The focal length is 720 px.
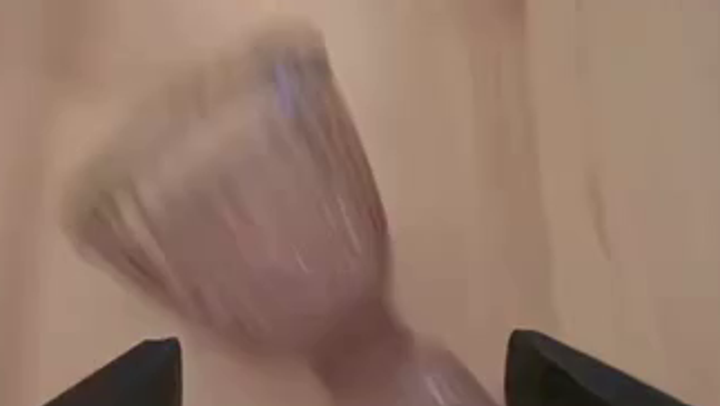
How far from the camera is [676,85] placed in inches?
8.51

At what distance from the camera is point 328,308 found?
18.0 cm

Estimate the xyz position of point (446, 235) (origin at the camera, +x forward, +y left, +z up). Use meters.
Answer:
(0.195, -0.022, -0.009)

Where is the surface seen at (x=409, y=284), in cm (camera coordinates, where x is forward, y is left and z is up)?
(19.0, -1.2, -2.1)

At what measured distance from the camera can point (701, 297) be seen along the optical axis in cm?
19.4

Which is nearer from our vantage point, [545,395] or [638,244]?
[545,395]

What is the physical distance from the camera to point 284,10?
0.216 meters

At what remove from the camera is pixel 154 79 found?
0.205 m

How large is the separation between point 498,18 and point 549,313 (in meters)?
0.088

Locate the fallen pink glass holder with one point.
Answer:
(257, 257)

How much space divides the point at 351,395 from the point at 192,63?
104 mm

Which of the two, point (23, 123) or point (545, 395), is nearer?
point (545, 395)

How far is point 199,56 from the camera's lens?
0.686 feet

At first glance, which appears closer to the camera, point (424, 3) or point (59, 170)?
point (59, 170)

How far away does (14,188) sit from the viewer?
19.1 centimetres

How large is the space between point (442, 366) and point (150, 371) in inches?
4.38

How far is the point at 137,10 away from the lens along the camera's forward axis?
0.213m

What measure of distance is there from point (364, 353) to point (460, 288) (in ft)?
0.100
